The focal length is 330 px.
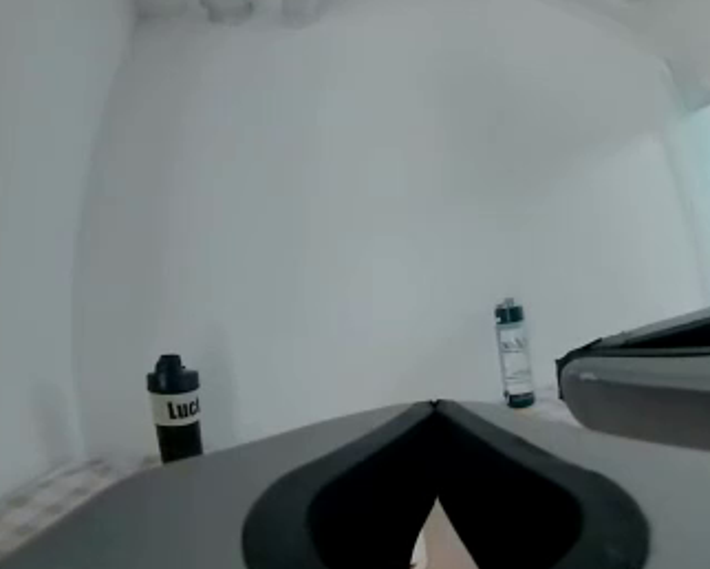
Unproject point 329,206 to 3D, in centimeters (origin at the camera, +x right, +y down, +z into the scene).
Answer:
(-6.5, -18.7, 80.3)

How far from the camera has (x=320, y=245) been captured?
0.789m

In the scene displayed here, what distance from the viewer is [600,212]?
0.928 meters

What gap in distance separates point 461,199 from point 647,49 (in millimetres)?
1881

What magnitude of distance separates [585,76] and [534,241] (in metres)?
0.918

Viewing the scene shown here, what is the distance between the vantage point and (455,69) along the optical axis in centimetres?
91.7

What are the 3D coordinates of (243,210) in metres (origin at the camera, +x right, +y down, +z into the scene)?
(-0.263, -0.165, 0.775)

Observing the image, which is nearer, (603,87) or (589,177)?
(589,177)

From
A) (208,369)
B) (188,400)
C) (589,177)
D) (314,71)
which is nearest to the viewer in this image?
(188,400)

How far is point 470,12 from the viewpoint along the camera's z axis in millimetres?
976

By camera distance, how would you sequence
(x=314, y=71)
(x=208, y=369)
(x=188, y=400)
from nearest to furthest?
(x=188, y=400) → (x=208, y=369) → (x=314, y=71)

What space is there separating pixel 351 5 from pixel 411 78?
359mm

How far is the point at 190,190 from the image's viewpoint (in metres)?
0.763

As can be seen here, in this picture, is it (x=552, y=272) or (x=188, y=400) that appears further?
(x=552, y=272)

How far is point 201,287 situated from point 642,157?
1674mm

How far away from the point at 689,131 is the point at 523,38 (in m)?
1.221

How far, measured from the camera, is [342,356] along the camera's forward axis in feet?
2.510

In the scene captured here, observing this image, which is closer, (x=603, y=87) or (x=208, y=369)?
(x=208, y=369)

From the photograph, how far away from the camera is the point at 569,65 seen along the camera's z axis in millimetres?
1022

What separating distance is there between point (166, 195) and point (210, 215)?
0.122 metres

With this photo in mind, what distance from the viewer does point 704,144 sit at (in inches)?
44.95

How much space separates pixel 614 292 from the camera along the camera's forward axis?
89.2cm

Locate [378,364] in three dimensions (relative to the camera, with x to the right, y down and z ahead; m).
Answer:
(0.049, 0.186, 0.772)
